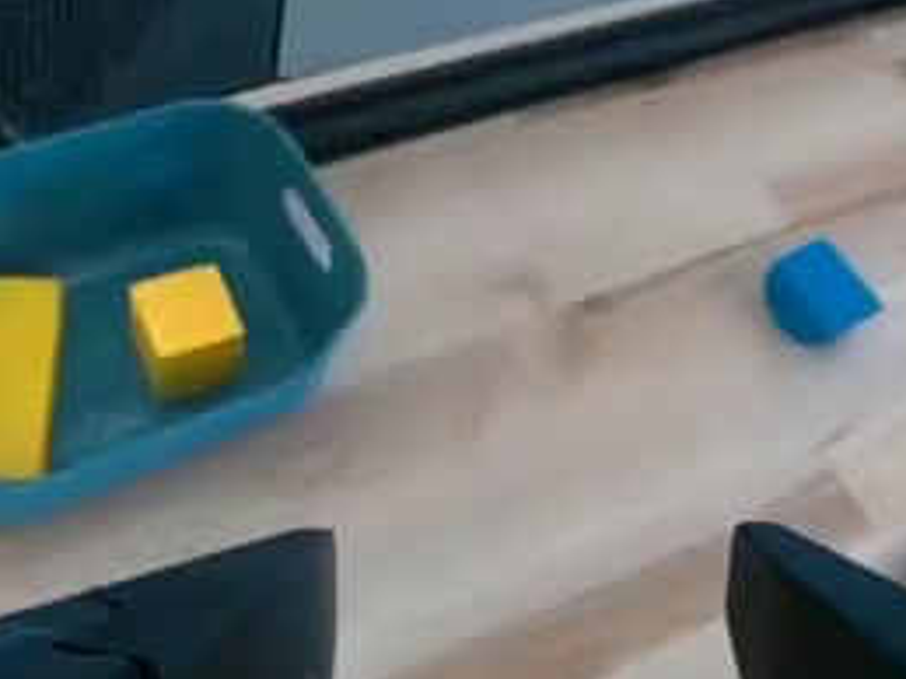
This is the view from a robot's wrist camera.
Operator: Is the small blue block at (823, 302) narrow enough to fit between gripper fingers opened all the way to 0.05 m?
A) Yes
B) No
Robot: A
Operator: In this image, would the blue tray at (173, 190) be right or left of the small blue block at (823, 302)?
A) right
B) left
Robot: B
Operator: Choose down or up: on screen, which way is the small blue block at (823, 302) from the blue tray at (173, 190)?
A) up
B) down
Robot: B
